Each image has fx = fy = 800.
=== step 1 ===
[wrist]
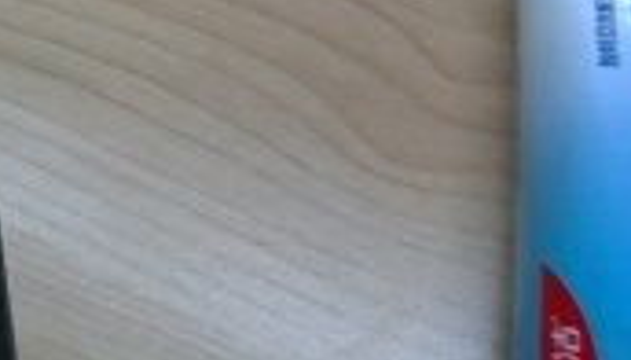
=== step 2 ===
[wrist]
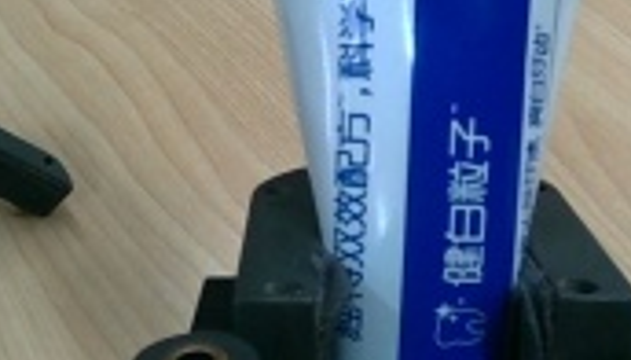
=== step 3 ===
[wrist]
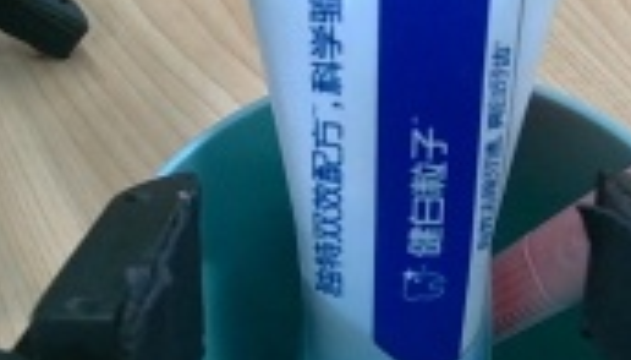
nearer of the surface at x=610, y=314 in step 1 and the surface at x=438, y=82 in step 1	surface at x=610, y=314 in step 1
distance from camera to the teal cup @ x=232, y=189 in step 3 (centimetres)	12
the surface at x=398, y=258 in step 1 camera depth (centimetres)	16
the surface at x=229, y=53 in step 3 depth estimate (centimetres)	27
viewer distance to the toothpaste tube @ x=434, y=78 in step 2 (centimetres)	7
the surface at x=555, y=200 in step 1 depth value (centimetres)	13
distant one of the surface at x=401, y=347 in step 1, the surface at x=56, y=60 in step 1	surface at x=56, y=60 in step 1
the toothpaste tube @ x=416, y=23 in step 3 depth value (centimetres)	7
